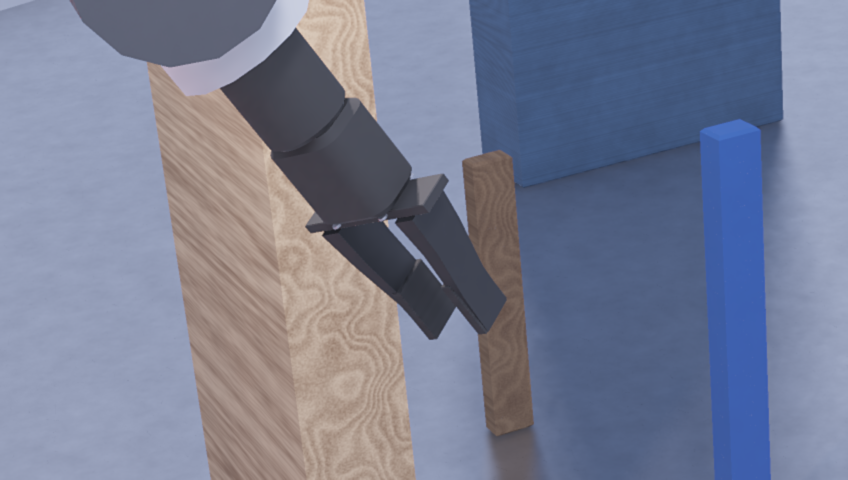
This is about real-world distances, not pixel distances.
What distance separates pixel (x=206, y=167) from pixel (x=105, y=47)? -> 2.82 m
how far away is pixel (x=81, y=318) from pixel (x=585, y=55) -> About 1.03 m apart.
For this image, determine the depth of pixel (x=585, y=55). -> The camera is 3.64 m from pixel (x=585, y=55).
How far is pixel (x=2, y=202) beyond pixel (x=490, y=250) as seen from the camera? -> Just about 1.16 m.
